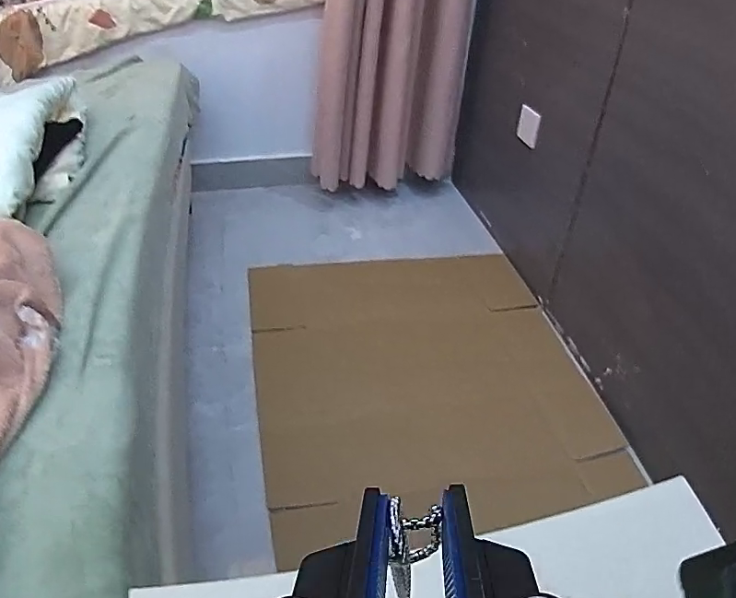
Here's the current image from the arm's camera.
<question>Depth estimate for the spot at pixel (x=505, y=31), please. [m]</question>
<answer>approx. 1.404m</answer>
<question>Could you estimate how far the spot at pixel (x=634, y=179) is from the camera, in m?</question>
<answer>approx. 0.972m</answer>
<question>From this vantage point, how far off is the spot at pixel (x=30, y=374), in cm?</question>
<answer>approx. 45.9cm</answer>
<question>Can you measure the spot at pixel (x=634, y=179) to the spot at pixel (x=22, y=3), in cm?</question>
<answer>approx. 176.6cm</answer>
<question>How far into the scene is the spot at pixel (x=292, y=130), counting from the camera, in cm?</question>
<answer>approx. 170.9cm</answer>
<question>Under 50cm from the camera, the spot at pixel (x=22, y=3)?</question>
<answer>no</answer>
